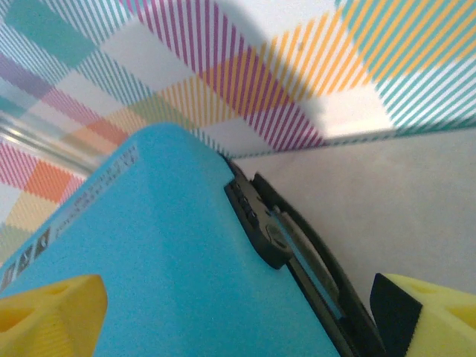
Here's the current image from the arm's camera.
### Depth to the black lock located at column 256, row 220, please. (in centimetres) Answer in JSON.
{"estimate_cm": 18.4}

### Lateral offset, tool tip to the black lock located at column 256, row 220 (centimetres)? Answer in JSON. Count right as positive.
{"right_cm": 1.2}

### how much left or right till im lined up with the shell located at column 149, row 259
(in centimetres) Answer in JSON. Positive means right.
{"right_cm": -5.0}

